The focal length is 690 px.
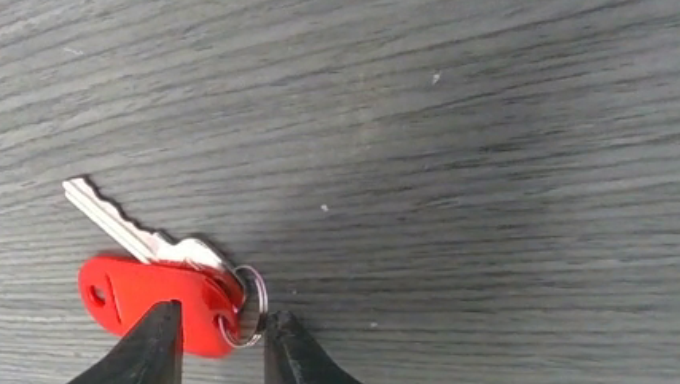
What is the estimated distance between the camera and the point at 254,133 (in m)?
0.136

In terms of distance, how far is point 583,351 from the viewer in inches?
4.89

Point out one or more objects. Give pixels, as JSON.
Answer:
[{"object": "red-headed key", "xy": [150, 295]}]

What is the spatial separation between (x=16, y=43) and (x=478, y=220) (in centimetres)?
10.9

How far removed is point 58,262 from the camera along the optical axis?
0.171 meters

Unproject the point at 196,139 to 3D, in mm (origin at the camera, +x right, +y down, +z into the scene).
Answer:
(-30, -11, 142)

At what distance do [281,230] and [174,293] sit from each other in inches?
1.26

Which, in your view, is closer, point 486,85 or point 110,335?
point 486,85

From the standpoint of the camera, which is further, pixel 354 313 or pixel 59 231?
pixel 59 231

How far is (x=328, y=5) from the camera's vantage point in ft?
0.400

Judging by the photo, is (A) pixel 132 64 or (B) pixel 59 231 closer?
(A) pixel 132 64

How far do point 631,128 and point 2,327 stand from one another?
0.562 feet

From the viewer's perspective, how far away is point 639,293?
118 mm

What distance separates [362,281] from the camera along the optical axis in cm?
13.7

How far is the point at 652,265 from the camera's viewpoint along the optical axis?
0.116 metres

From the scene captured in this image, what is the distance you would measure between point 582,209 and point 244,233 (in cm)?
6.5

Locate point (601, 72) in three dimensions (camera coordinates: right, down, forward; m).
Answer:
(0.038, -0.017, 0.110)

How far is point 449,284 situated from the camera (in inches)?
5.11
